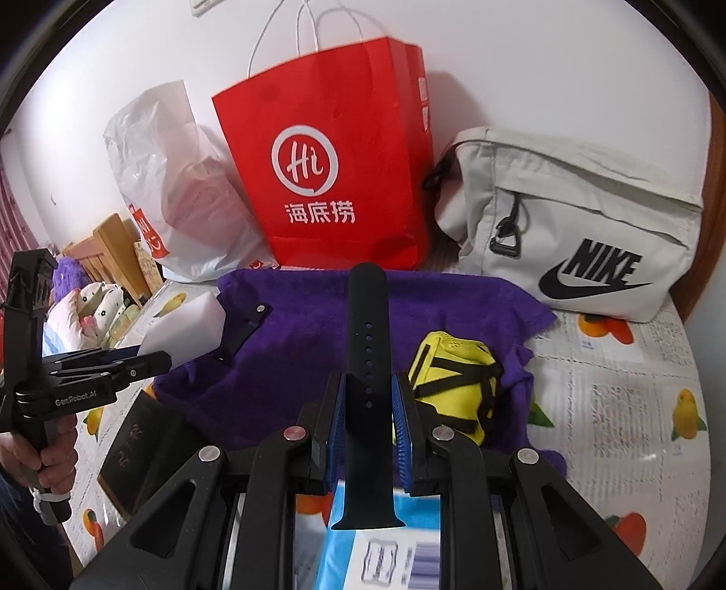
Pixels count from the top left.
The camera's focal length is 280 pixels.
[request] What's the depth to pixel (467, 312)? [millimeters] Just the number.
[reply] 272
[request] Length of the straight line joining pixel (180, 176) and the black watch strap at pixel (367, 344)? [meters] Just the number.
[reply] 0.355
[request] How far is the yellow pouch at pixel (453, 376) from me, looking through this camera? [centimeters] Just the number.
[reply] 20.7
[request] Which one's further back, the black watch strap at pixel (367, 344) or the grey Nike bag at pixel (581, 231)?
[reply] grey Nike bag
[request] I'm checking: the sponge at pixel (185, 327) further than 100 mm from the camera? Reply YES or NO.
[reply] YES
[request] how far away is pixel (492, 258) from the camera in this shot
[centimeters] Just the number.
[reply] 26.4
